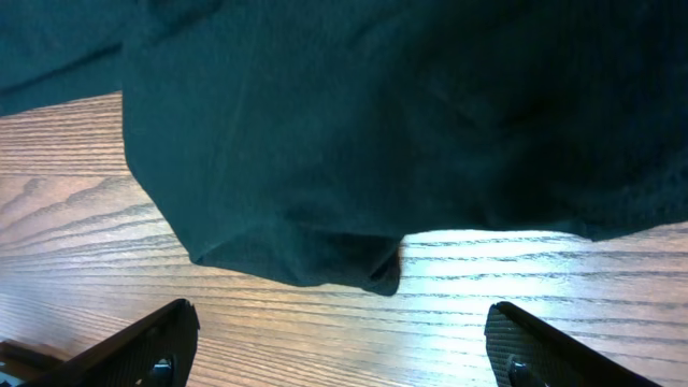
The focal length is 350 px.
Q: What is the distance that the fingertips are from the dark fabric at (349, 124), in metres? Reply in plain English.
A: The gap between the jaw tips and the dark fabric at (349, 124) is about 0.061 m.
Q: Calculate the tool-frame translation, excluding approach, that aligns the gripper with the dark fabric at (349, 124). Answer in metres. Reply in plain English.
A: The sideways and vertical offset from the gripper's axis to the dark fabric at (349, 124) is 0.003 m to the right and 0.044 m up.
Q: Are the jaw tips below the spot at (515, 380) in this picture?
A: No.
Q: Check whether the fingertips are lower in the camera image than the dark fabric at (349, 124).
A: Yes.
